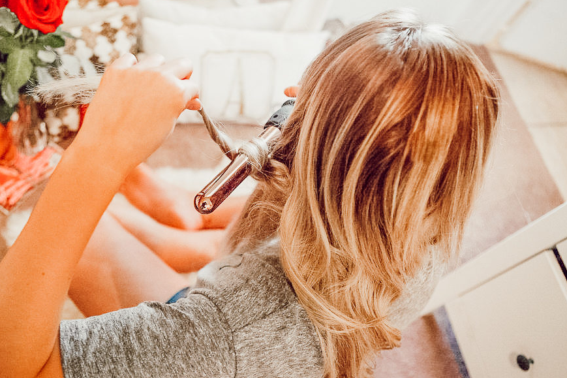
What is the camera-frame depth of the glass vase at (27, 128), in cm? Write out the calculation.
Edges: (25, 95), (30, 154)
Actual size across the view ≈ 14.6 cm
Apparent size = √((30 - 25)² + (154 - 95)²) = 59 px
Focal length ≈ 380 px
Depth = focal length × actual size / apparent size = 380 × 14.6 / 59 = 94.0 cm
